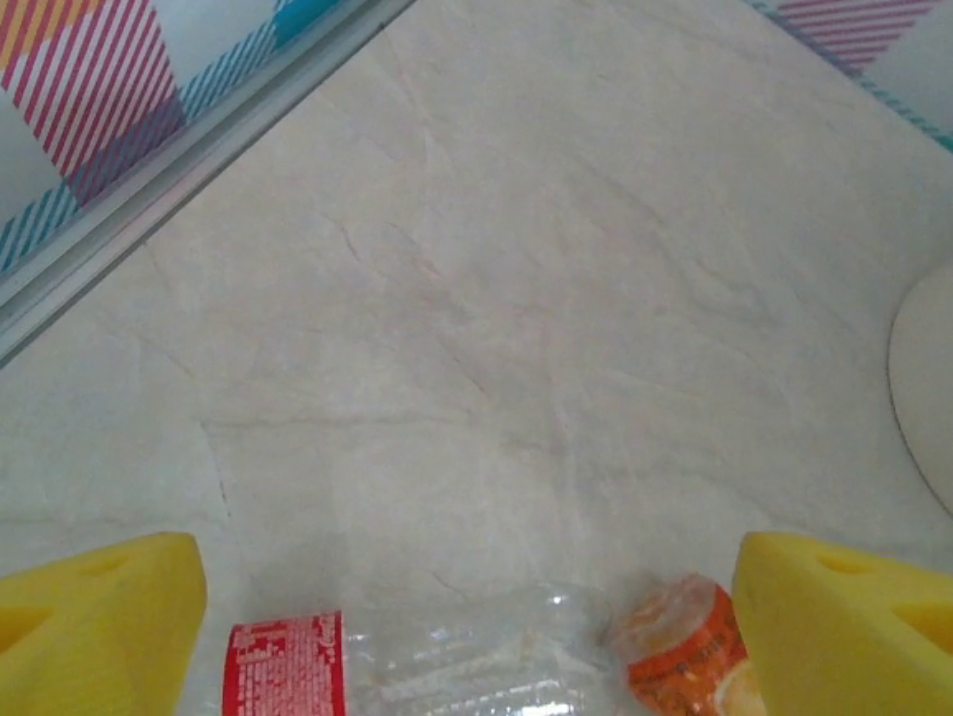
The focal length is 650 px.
What move in the plane at right angles to the fingers makes the tool tip face the red label at (284, 665) head-on? Tell me briefly.
Translate 7.0 centimetres to the left and 15.5 centimetres down.
The red label at (284, 665) — how far ahead of the fingertips along the approach axis? Tell me briefly.
Estimated 9.7 centimetres.
